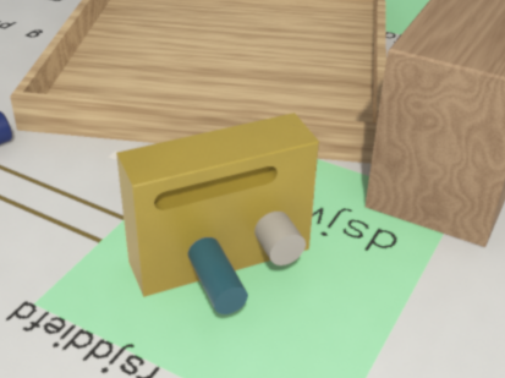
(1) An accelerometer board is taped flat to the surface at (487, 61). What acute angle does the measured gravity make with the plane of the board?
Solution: approximately 90 deg
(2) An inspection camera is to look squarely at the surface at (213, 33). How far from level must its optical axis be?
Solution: approximately 90 deg
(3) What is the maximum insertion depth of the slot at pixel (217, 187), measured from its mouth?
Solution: approximately 6 mm
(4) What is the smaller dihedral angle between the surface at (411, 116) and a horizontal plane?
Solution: approximately 90 deg
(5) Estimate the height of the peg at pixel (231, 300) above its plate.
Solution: approximately 28 mm
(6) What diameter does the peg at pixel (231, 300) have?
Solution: approximately 13 mm
